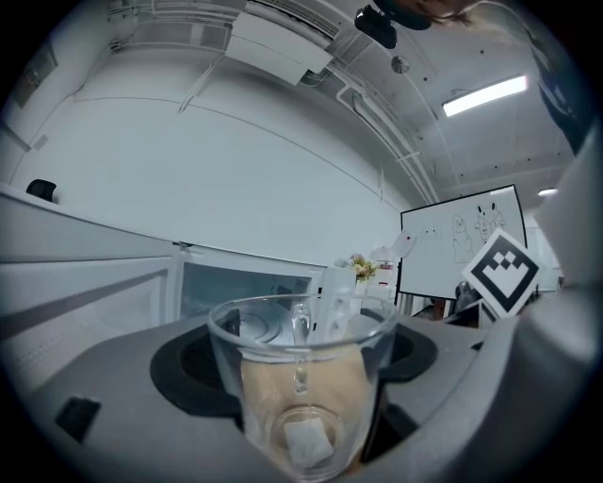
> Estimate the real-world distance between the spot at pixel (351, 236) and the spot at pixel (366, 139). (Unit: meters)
1.952 m
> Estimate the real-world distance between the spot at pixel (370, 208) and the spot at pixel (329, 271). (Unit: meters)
1.832 m
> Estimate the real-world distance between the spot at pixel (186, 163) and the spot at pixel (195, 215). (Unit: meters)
0.413 m
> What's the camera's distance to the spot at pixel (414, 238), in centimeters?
128.5 cm
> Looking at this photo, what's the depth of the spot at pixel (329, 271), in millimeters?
372 mm
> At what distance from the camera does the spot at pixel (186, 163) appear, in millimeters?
796 mm
